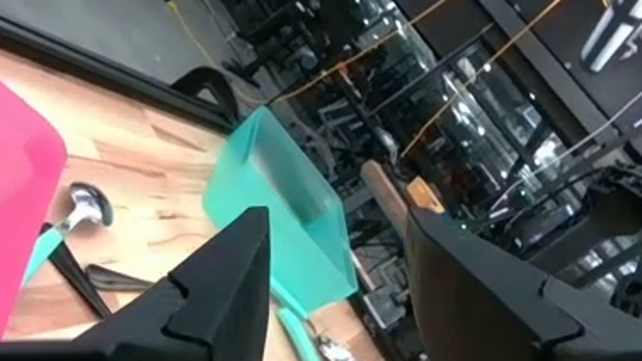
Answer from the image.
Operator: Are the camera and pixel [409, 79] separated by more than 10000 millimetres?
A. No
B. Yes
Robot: A.
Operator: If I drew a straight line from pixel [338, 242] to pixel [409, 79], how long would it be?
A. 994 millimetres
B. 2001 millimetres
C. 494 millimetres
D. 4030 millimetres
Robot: D.
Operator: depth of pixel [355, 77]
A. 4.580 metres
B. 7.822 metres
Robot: A.
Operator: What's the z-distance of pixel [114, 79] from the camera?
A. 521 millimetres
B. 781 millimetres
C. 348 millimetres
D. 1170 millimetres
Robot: A.
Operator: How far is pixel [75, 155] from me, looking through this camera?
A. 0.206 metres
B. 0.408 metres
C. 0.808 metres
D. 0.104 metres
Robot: B.
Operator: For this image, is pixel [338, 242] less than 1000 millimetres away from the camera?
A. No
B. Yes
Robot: B.
